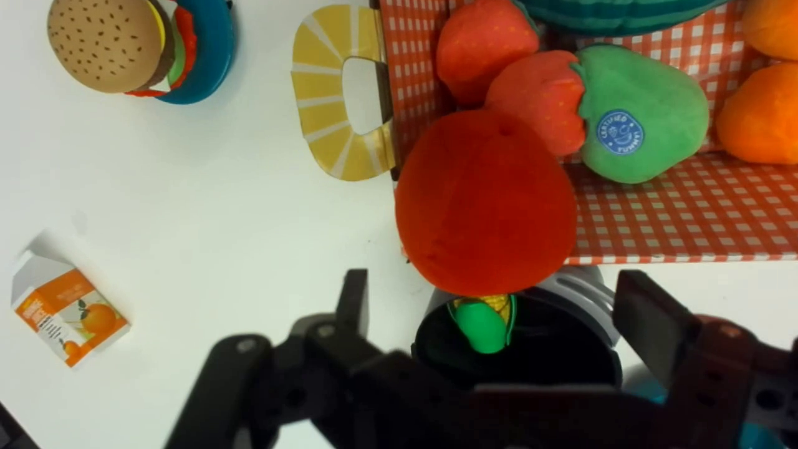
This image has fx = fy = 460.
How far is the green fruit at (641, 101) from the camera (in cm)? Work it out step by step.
Physical size ≈ 6.7 cm
Opposite edges: (635, 51), (651, 179)
Size in the image = √((651 − 635)² + (179 − 51)²) = 129 px
Distance from the camera = focal length × physical size ÷ size in the image = 460 × 6.7 ÷ 129 = 23.9 cm
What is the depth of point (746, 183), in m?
0.25
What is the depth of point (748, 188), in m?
0.24
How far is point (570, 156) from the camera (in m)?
0.29
